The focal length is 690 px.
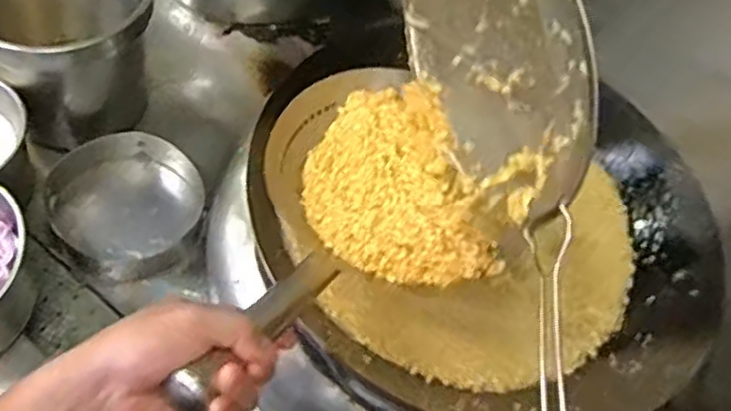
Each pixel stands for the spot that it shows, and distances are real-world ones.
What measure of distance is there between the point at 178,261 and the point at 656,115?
0.80m

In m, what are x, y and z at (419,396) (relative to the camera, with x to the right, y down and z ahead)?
(0.038, 0.154, 0.600)

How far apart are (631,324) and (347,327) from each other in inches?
10.67

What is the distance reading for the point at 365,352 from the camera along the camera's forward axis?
2.064 feet

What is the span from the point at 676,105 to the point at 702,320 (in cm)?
56.1

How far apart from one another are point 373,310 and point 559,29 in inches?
12.16

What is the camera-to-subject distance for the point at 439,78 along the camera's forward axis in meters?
0.61

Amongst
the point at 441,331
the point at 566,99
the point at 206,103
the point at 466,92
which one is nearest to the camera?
the point at 566,99

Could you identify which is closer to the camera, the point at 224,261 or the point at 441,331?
the point at 441,331

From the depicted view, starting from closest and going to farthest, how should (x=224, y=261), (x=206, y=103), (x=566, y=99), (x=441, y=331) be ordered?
1. (x=566, y=99)
2. (x=441, y=331)
3. (x=224, y=261)
4. (x=206, y=103)

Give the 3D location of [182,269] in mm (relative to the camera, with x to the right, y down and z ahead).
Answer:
(-215, 75, 786)

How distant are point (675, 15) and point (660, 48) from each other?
0.177 ft

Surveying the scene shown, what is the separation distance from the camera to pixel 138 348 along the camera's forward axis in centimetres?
40.0

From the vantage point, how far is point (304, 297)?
1.700ft

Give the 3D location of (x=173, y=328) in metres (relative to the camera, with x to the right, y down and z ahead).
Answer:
(-0.116, 0.074, 0.407)

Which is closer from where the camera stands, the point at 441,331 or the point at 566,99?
the point at 566,99

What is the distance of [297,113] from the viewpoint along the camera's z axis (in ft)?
2.18

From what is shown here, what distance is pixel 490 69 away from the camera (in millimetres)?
560

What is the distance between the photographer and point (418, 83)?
621 mm

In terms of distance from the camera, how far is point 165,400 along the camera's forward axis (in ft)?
1.33

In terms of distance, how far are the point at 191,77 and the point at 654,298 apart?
67.4 centimetres

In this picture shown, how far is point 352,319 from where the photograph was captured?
0.65 m
